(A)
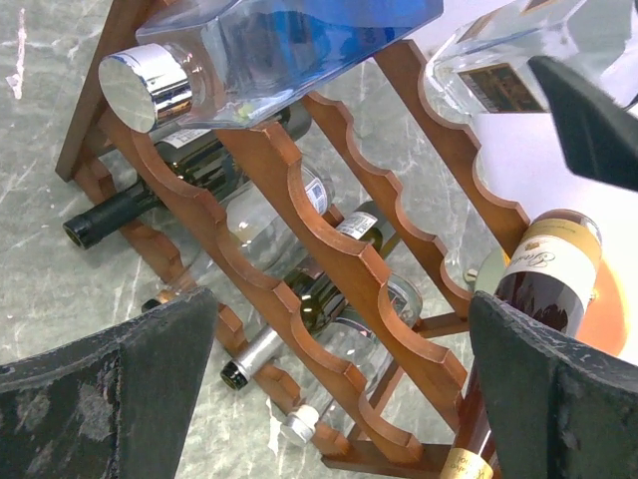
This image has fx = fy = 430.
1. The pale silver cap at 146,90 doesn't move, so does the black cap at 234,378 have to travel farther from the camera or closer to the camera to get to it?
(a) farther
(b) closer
b
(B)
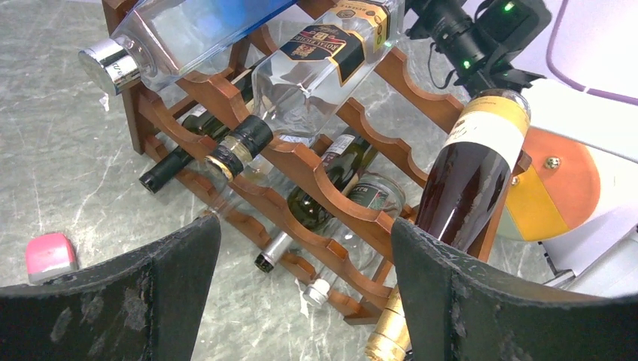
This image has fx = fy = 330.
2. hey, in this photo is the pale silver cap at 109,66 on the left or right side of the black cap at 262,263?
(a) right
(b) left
b
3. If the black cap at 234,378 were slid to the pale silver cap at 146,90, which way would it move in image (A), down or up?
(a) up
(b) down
a
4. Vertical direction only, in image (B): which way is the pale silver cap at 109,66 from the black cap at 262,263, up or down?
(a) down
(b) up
b
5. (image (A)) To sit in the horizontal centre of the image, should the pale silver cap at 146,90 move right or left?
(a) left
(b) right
b
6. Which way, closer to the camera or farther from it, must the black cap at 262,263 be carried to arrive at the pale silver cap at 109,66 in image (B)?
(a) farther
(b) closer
b
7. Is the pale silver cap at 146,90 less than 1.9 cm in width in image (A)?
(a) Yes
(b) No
b
